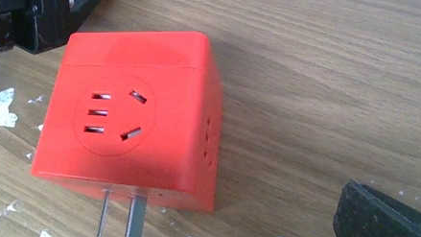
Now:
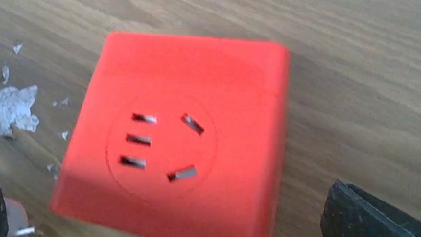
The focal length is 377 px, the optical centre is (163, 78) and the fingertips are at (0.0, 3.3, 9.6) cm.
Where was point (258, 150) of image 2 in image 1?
[186, 110]
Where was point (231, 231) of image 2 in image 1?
[169, 170]
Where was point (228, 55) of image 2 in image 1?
[163, 43]
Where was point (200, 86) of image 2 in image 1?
[143, 69]
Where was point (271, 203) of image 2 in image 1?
[205, 154]
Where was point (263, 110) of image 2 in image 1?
[189, 82]
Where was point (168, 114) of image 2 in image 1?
[119, 91]
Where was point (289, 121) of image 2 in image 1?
[225, 99]
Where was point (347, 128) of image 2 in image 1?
[270, 99]
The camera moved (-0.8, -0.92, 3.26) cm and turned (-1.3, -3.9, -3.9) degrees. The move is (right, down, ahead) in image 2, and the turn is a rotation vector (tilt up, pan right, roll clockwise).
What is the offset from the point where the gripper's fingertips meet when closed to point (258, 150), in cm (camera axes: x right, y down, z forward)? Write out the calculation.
Same point in image 1: (186, 110)
Lens distortion: small
Corrected for the turn = (186, 110) rotated by (1.3, 3.9, 3.9) degrees = (210, 104)
Disparity in x = 210 - 258 = -48 px
Pixels from centre = 210 - 163 = 47 px
Depth = (focal length × move right - pixels from centre × move ahead) / disparity = (377 × (-0.8) - 47 × 3.26) / (-48) = (-301.6 - 153.22) / (-48) = -454.82 / (-48) = 9.5 cm
Right of the camera = (x - centre x) × depth / focal length = (258 - 163) × 9.5 / 377 = 2.4 cm
Down from the camera = (y - centre y) × depth / focal length = (150 - 78) × 9.5 / 377 = 1.8 cm
Offset = (right, down, depth) - fingertips = (2.4, 1.8, 9.5) - (0.0, 3.3, 9.6) = (2.4, -1.5, -0.1) cm
Would the fingertips close on that exact spot? maybe
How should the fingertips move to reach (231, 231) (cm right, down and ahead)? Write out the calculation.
Same point in image 1: (169, 170)
Lens distortion: small
Corrected for the turn = (169, 170) rotated by (1.3, 3.9, 3.9) degrees = (189, 162)
Disparity in y = 162 - 231 = -69 px
Pixels from centre = 162 - 78 = 84 px
Depth = (focal length × move down - pixels from centre × move ahead) / disparity = (377 × (-0.92) - 84 × 3.26) / (-69) = (-346.84 - 273.84) / (-69) = -620.68 / (-69) = 9.0 cm
Right of the camera = (x - centre x) × depth / focal length = (231 - 163) × 9.0 / 377 = 1.6 cm
Down from the camera = (y - centre y) × depth / focal length = (231 - 78) × 9.0 / 377 = 3.7 cm
Offset = (right, down, depth) - fingertips = (1.6, 3.7, 9.0) - (0.0, 3.3, 9.6) = (1.6, 0.4, -0.6) cm
Would the fingertips close on that exact spot? yes
